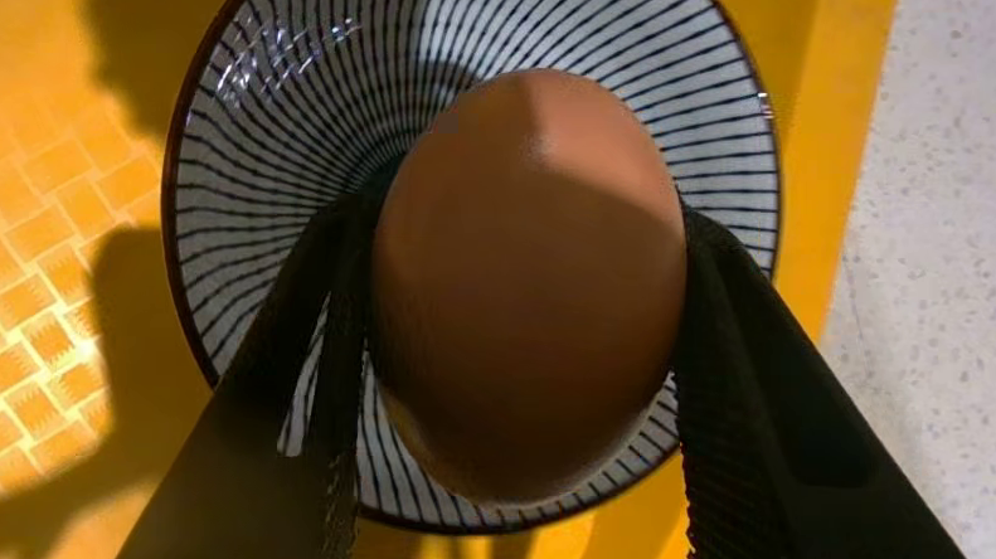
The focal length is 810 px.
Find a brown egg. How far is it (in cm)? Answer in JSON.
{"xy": [530, 228], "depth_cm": 10.0}
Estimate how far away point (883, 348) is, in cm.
25.4
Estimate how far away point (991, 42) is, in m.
0.260
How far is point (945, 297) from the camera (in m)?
0.261
